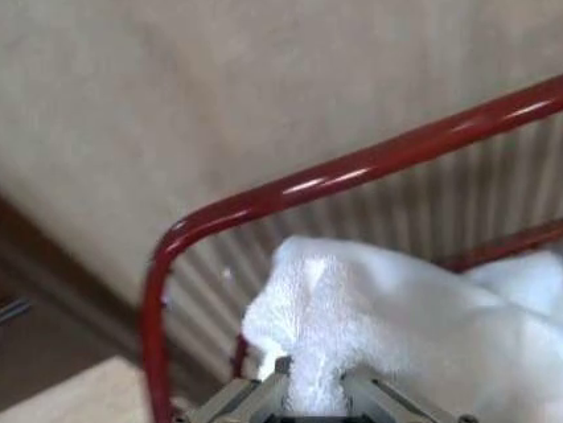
<question>Work out which of point <136, 191> and point <54, 114> is closer to the camera.</question>
<answer>The closer one is point <54, 114>.</answer>
<question>What is the distance between the camera and point <336, 16>?</question>
<answer>Somewhere near 27.5 centimeters.</answer>
<question>Can you tell if point <344, 169> is more than 14 centimeters away from the camera? Write 1 for yes and 0 for no.</question>
<answer>1</answer>
<question>How far is point <296, 188> from where the picture was taken?</question>
<answer>28.4 centimeters.</answer>
<question>Given 16 centimeters, is point <521, 68> nearer the camera than that? Write 1 for yes and 0 for no.</question>
<answer>0</answer>
<question>Point <428, 107> is how far from the camera?</question>
<answer>The depth is 34.3 centimeters.</answer>
<question>Say how far point <344, 169> is from point <136, 191>.</question>
<answer>It comes to 16.1 centimeters.</answer>
